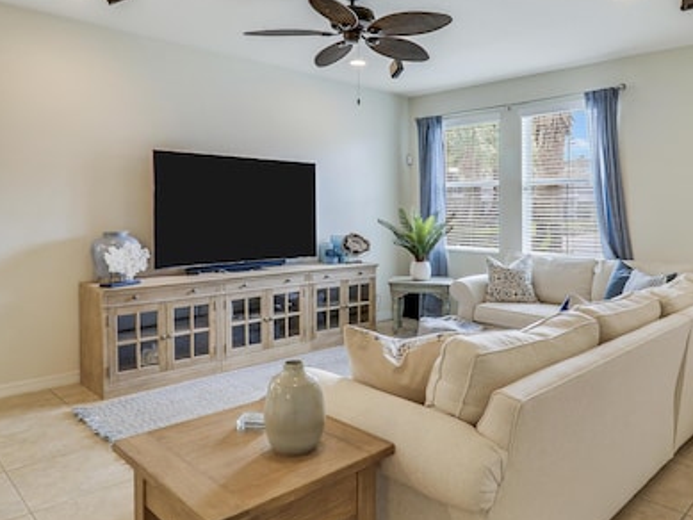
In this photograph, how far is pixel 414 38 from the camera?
13.7ft

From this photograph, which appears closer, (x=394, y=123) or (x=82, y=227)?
(x=82, y=227)

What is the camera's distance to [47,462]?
9.65ft

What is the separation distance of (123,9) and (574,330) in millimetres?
3573

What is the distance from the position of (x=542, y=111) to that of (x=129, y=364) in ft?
14.4

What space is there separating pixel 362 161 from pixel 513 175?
167cm

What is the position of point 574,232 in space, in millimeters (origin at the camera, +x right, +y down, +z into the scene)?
(2243, -281, 5165)

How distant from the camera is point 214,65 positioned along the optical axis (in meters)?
4.73

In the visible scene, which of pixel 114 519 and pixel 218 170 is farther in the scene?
pixel 218 170

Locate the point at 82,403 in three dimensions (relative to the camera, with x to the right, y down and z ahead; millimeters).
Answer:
(-1785, 961, 3773)

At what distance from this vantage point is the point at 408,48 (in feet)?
10.9

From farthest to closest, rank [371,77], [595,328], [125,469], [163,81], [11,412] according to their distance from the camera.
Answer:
1. [371,77]
2. [163,81]
3. [11,412]
4. [125,469]
5. [595,328]

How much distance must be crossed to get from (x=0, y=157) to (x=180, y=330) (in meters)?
1.73

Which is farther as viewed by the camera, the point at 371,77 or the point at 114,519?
the point at 371,77

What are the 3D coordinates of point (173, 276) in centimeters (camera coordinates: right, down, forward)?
(-140, 13, 443)

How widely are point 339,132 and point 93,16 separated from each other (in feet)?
8.53

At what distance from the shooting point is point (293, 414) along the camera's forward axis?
1528mm

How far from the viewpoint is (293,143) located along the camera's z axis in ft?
17.5

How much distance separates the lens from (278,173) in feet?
16.5

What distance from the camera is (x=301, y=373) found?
1582 mm

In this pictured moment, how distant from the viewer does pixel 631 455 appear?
7.58 ft

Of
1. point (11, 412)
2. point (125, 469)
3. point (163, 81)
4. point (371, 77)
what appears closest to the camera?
point (125, 469)

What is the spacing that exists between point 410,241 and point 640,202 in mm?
2277
